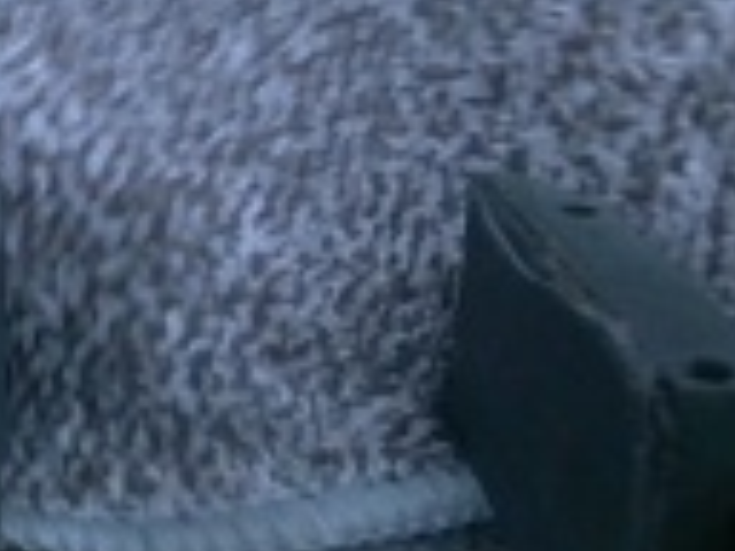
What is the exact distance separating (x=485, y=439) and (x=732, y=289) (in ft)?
0.077

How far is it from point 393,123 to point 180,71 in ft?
0.062

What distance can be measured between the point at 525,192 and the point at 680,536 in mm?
29

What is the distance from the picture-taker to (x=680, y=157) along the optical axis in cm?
10.5

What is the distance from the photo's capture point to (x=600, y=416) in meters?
0.076

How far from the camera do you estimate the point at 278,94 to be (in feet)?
0.348

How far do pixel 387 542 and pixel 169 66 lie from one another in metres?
0.045

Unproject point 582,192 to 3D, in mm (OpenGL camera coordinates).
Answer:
(16, 7, -103)

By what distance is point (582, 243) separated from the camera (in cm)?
8.7

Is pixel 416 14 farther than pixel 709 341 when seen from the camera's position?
Yes

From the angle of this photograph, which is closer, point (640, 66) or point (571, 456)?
point (571, 456)

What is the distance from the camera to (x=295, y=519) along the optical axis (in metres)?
0.088

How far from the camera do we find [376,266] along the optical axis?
3.89 inches

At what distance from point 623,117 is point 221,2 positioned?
1.43 inches

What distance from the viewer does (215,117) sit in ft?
0.341

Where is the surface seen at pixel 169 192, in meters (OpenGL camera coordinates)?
(-0.016, 0.007, -0.099)

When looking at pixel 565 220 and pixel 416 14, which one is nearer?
pixel 565 220

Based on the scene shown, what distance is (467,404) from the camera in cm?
9.2

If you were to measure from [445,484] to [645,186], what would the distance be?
30mm

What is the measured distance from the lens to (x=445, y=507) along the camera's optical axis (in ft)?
0.298

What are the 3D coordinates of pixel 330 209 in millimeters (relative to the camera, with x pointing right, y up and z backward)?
(-3, 5, -101)
